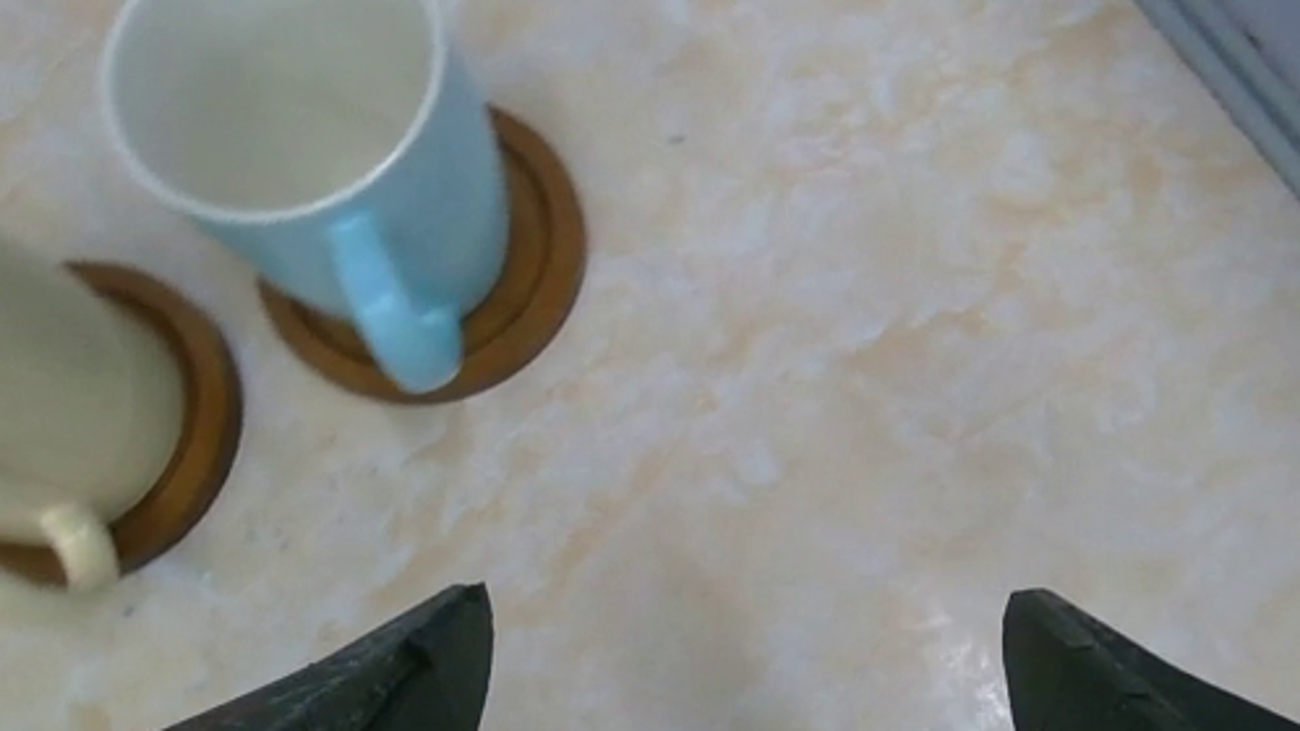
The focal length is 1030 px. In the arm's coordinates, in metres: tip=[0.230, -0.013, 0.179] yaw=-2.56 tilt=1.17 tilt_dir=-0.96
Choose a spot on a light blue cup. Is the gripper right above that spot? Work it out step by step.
Light blue cup: at (288, 92)
Where the gripper would land: (782, 703)
Offset right in the image ~ -0.137 m
Offset up in the image ~ 0.161 m
Image right, in the arm's axes = (cos(yaw), sin(yaw)) = (cos(-2.56), sin(-2.56)) = (-0.836, -0.549)
Image up, in the arm's axes = (-sin(yaw), cos(yaw)) = (0.549, -0.836)
Move = offset right * image right + offset up * image up = -0.137 * (-0.836, -0.549) + 0.161 * (0.549, -0.836) = (0.203, -0.059) m
Target = tip + move = (0.230, -0.013) + (0.203, -0.059) = (0.433, -0.072) m
Length of the move = sqrt(0.203**2 + (-0.059)**2) = 0.211 m
Lined up (within 0.02 m)? 0.211 >= 0.02, so no
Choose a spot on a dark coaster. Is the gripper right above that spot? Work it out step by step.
Dark coaster: at (520, 314)
Where the gripper would land: (782, 703)
Offset right in the image ~ -0.085 m
Offset up in the image ~ 0.122 m
Image right, in the arm's axes = (cos(yaw), sin(yaw)) = (cos(-2.56), sin(-2.56)) = (-0.836, -0.549)
Image up, in the arm's axes = (-sin(yaw), cos(yaw)) = (0.549, -0.836)
Move = offset right * image right + offset up * image up = -0.085 * (-0.836, -0.549) + 0.122 * (0.549, -0.836) = (0.138, -0.055) m
Target = tip + move = (0.230, -0.013) + (0.138, -0.055) = (0.368, -0.068) m
Length of the move = sqrt(0.138**2 + (-0.055)**2) = 0.149 m
Lined up (within 0.02 m)? 0.149 >= 0.02, so no
